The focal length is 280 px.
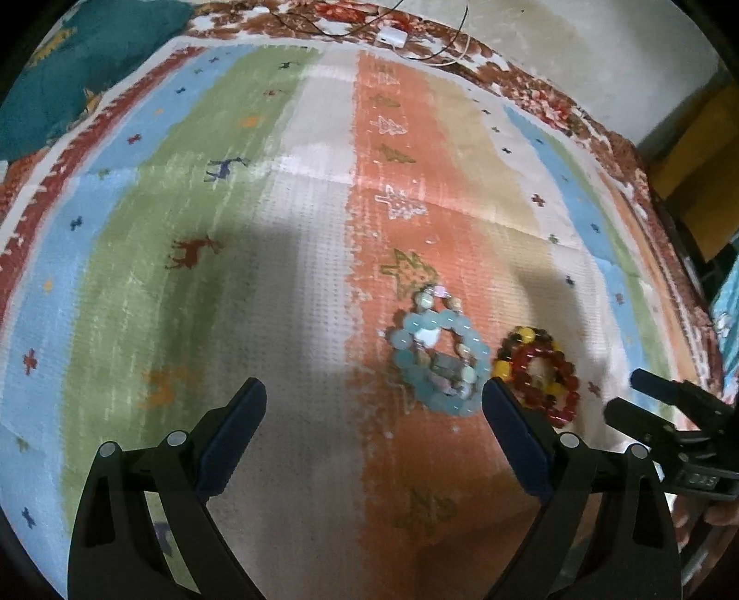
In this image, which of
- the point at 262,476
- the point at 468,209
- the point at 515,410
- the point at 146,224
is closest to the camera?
the point at 515,410

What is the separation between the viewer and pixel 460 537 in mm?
121

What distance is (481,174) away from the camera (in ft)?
0.921

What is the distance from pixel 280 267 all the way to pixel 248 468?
11.3cm

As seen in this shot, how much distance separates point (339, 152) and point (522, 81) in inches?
30.34

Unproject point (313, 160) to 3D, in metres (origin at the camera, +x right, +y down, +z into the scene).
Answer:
(-0.050, -0.119, 0.208)

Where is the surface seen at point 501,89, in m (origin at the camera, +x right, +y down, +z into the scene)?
(0.317, -0.540, 0.504)

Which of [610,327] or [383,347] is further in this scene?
[610,327]

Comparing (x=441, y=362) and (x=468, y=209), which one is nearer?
(x=441, y=362)

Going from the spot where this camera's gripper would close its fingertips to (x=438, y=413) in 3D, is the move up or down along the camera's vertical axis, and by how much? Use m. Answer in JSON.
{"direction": "down", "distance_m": 0.028}

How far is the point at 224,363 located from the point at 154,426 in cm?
5.3

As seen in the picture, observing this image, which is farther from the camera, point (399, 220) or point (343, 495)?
point (399, 220)

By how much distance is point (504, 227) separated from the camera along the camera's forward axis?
24.7 cm

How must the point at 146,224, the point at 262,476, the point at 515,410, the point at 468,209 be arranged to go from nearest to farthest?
the point at 515,410
the point at 262,476
the point at 146,224
the point at 468,209

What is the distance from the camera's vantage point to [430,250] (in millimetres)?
202

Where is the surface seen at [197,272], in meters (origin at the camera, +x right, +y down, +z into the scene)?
(-0.104, -0.019, 0.142)

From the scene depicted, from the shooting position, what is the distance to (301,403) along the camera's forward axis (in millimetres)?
132

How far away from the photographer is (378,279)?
7.01 inches

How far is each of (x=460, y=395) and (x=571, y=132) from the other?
0.886 m

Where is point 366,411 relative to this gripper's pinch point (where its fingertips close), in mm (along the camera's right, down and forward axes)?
(-4, 20, 10)

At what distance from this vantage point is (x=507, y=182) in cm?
29.4

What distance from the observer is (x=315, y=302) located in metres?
0.158

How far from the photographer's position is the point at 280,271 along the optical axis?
6.28 inches

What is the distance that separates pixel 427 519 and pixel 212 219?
8.88 inches

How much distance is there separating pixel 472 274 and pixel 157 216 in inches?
9.26

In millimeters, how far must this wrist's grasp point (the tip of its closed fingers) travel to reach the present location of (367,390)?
19

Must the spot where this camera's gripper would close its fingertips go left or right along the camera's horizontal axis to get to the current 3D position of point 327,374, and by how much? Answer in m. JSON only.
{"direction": "left", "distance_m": 0.024}
